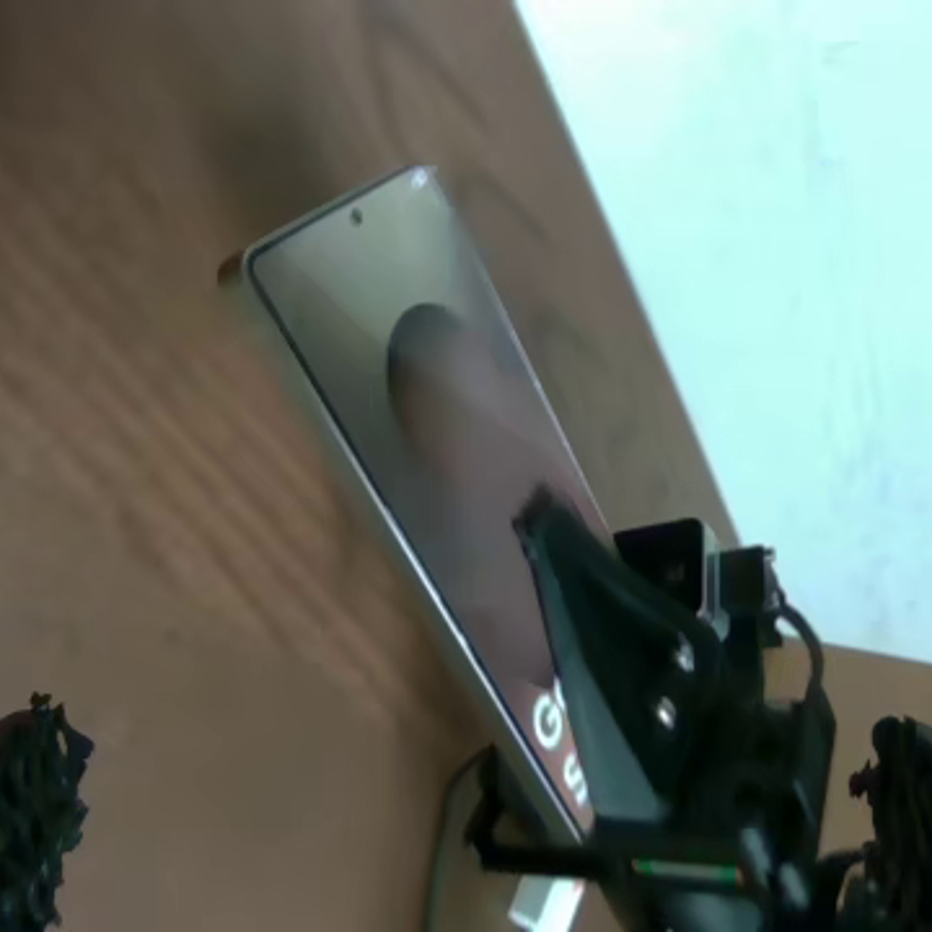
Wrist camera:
planar end effector move to the phone located at (363, 283) (centimeters; count right and down as positive):
(-3, -3)
